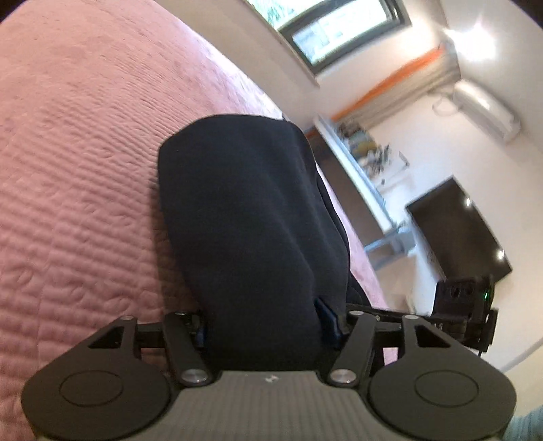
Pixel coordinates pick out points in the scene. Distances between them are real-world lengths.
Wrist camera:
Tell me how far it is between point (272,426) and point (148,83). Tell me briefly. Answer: approx 0.40 m
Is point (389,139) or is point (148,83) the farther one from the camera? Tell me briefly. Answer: Point (389,139) is further away.
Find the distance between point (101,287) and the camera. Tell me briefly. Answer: It's about 0.12 m away.
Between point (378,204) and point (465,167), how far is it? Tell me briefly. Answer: Around 1.10 m.
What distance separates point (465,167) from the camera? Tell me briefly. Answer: The depth is 1.70 m.
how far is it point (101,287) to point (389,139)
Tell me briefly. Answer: Looks like 2.69 m.
